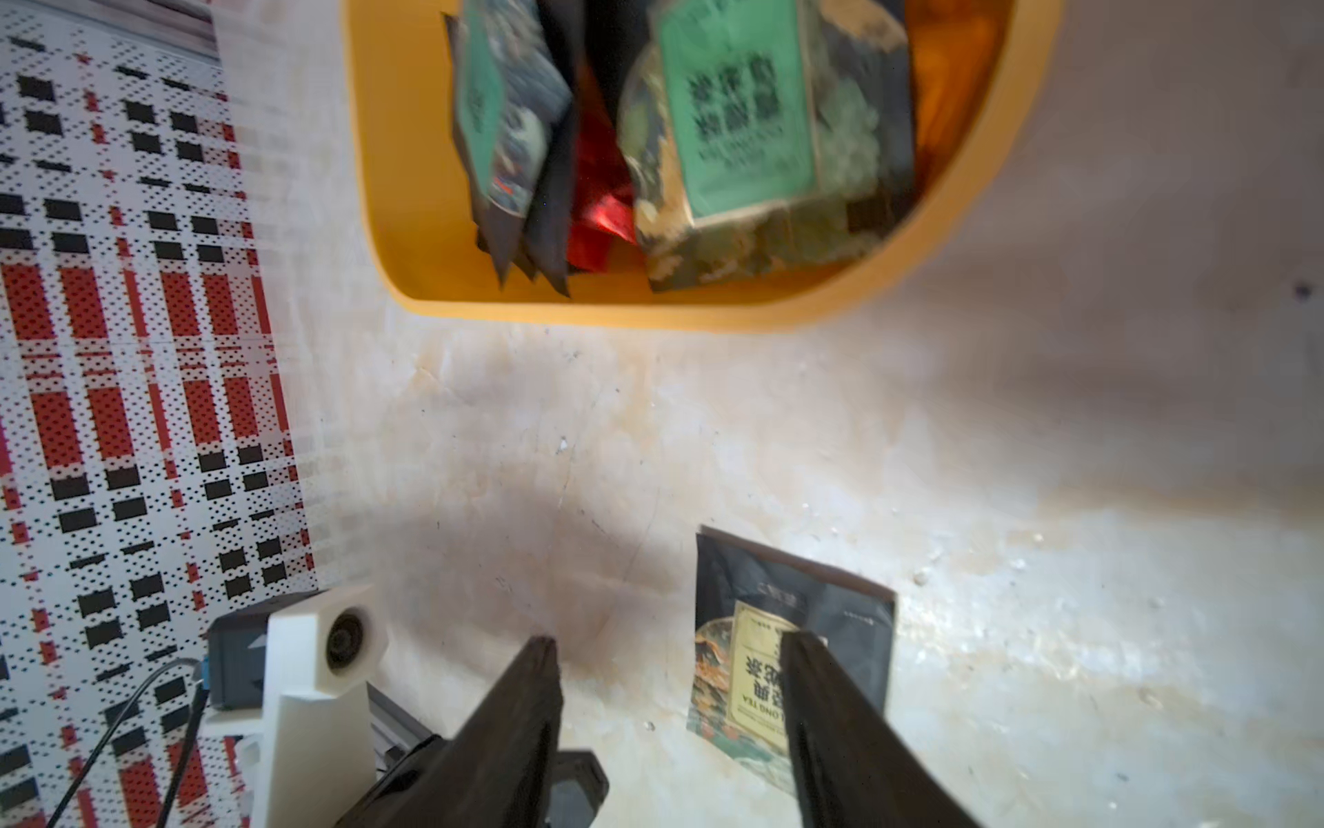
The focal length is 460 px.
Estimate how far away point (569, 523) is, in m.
0.256
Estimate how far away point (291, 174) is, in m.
0.437
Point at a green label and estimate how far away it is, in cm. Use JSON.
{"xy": [733, 70], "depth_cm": 11.7}
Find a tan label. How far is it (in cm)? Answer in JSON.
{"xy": [756, 633], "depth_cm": 19.1}
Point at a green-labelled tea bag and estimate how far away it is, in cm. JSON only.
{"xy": [765, 136], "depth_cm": 11.8}
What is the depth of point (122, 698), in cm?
48.3
